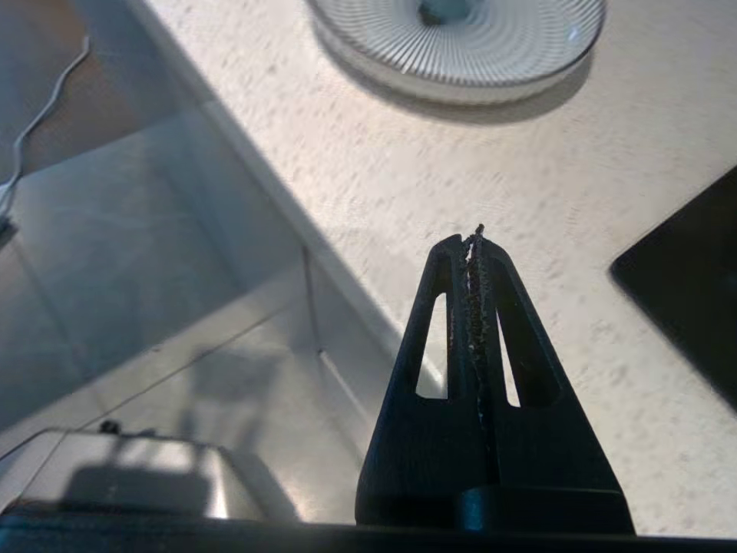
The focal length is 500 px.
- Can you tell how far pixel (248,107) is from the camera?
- 10.6 in
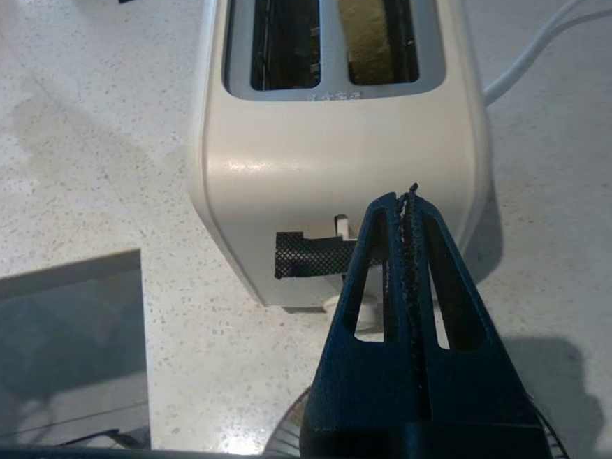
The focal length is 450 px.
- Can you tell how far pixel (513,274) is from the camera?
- 12.1 in
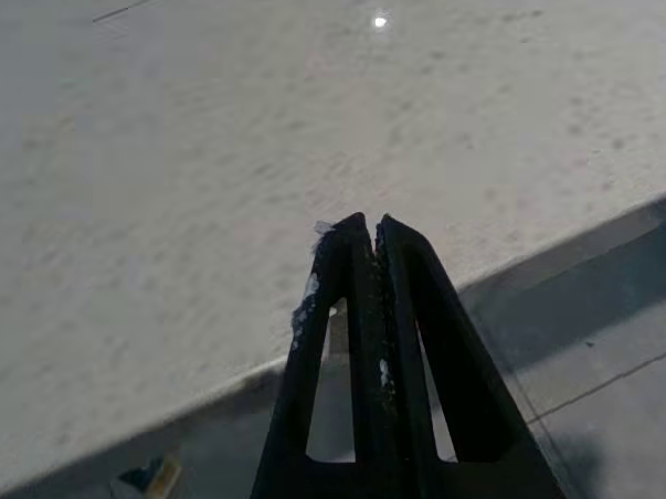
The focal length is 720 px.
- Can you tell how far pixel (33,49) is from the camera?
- 10.1 in
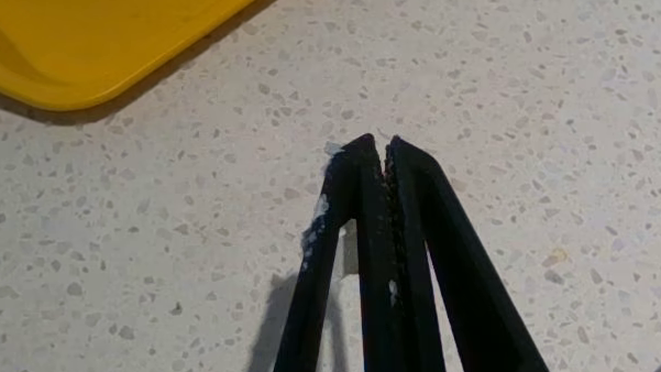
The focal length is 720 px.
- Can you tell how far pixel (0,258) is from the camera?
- 8.3 in
